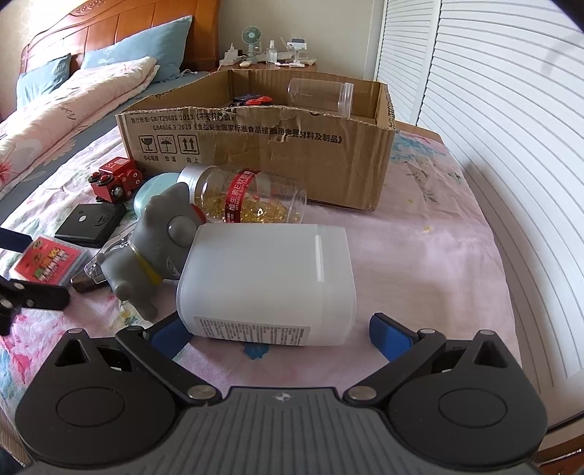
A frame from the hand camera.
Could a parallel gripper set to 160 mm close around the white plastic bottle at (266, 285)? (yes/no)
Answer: Yes
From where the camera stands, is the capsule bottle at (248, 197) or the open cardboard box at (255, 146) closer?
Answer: The capsule bottle
